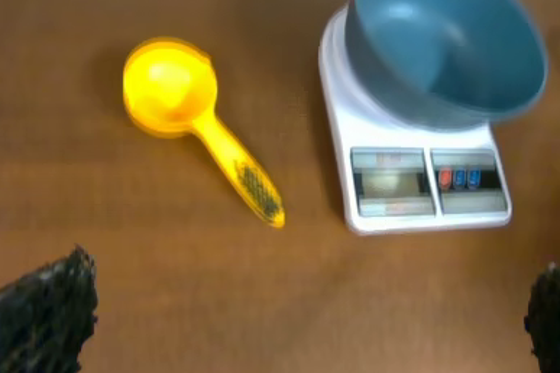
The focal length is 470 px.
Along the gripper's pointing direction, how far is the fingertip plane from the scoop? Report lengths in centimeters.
About 25.5 cm

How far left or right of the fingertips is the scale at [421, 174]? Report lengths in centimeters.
Right: 8.2 cm

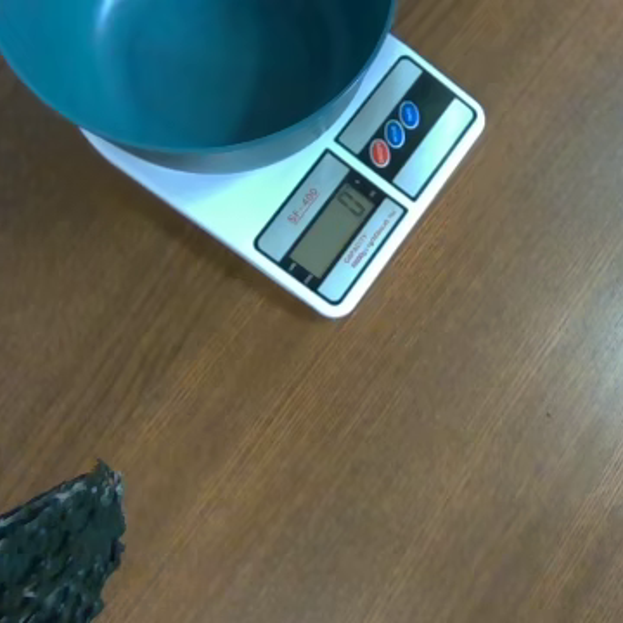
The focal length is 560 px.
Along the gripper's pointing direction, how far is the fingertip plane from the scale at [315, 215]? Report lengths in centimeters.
About 22.2 cm

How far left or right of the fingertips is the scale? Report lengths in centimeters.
Left: 4.1 cm

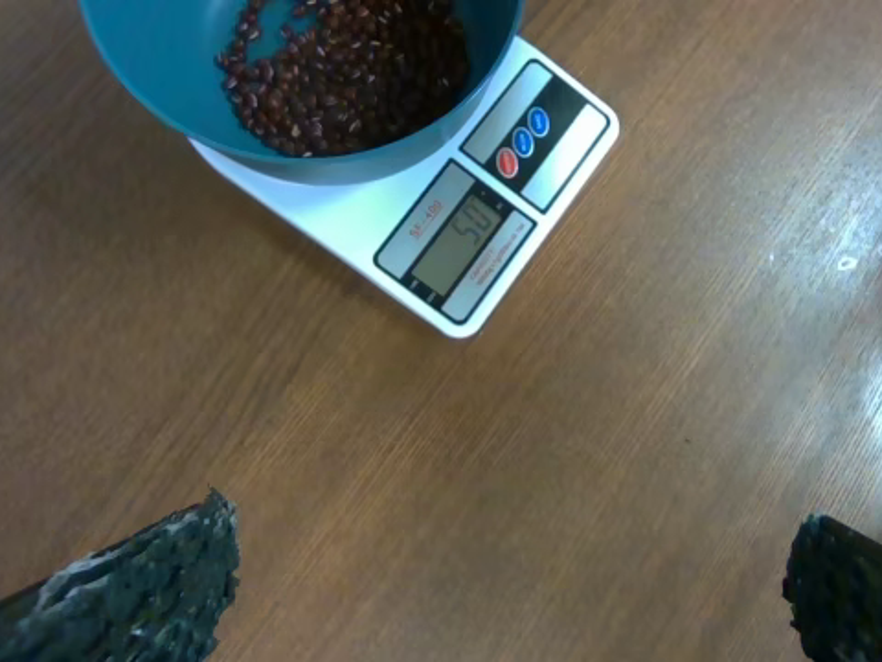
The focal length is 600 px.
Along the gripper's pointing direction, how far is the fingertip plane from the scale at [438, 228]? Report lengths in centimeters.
About 22.3 cm

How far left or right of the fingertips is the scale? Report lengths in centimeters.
Left: 4.2 cm

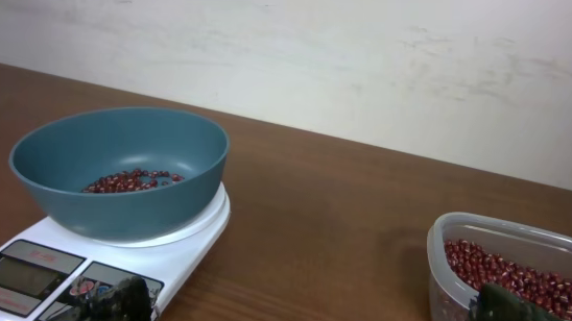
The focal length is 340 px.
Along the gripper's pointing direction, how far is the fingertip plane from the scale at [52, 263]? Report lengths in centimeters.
About 14.6 cm

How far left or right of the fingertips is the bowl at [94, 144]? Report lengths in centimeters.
Left: 22.9 cm

